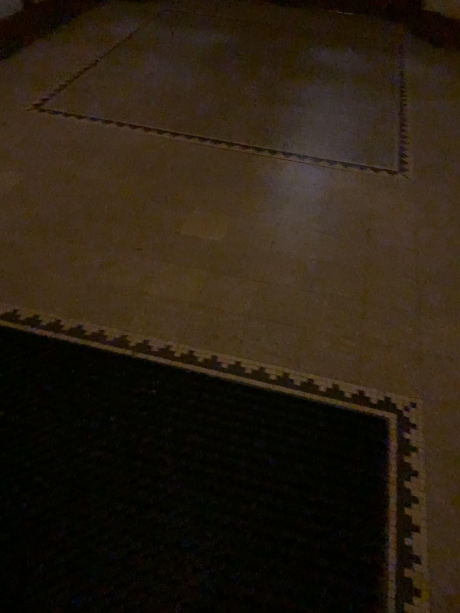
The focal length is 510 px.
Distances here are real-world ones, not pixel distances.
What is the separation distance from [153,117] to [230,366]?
6.22 feet

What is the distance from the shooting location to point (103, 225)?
7.14 feet

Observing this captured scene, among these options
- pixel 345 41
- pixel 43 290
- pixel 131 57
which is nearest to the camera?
pixel 43 290

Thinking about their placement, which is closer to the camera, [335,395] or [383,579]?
[383,579]

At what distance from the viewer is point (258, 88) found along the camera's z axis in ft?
11.2

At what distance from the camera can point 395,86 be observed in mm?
3619

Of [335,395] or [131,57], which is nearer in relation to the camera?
[335,395]

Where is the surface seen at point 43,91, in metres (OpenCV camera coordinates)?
(-1.15, -1.29, 3.15)

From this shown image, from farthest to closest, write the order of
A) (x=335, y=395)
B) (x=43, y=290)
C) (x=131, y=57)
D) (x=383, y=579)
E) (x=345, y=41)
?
(x=345, y=41)
(x=131, y=57)
(x=43, y=290)
(x=335, y=395)
(x=383, y=579)

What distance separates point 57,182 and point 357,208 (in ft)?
4.67

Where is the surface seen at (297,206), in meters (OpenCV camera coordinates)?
(0.32, -0.44, 2.40)

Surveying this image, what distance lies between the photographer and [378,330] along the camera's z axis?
182 cm

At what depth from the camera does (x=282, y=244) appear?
2.17 metres

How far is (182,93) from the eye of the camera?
326cm

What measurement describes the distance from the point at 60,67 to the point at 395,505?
11.1 feet

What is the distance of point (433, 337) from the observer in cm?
182

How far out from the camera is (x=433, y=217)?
2.40 metres

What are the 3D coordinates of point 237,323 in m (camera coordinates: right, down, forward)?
(0.03, 0.08, 1.81)

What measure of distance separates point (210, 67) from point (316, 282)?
2.33 meters

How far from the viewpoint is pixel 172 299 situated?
188 cm

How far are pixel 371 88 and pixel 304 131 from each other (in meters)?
0.94

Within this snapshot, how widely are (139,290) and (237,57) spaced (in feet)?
8.68

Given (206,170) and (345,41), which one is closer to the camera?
(206,170)
